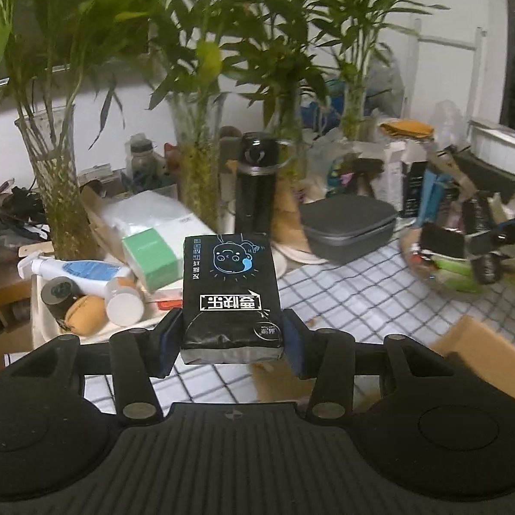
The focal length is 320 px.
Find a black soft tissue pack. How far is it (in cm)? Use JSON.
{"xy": [232, 308], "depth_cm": 14.7}
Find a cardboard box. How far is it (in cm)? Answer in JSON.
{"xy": [485, 353], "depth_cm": 21.6}
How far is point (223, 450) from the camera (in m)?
0.048
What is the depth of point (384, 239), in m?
0.611
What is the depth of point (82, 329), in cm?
40.1
